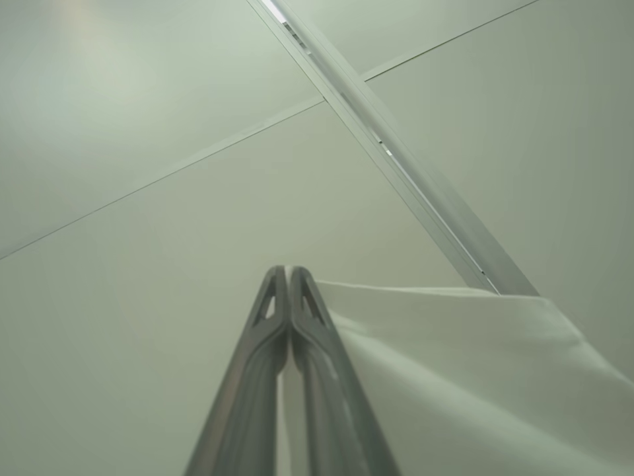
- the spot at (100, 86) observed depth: 59.0 centimeters
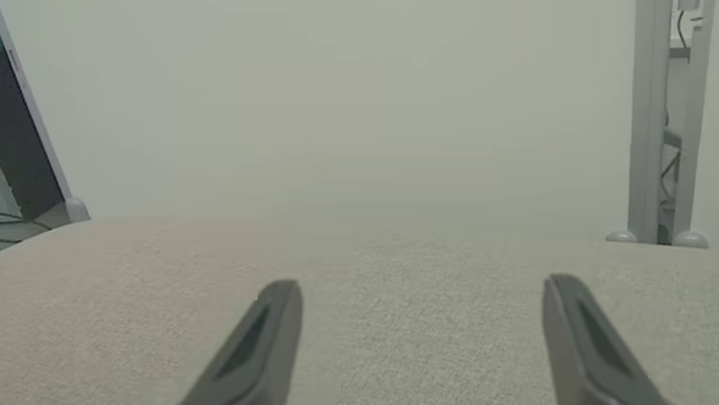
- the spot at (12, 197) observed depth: 165.7 centimeters
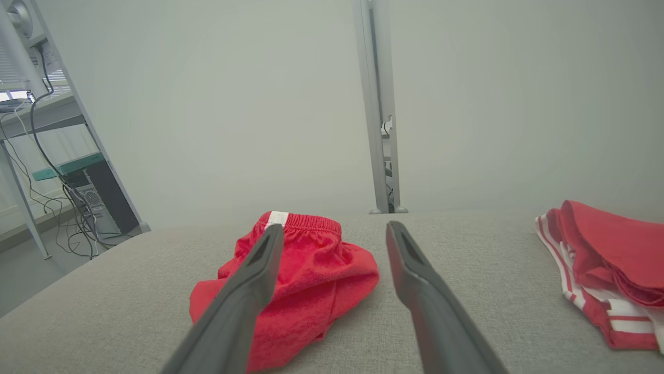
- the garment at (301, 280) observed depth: 20.3 centimeters
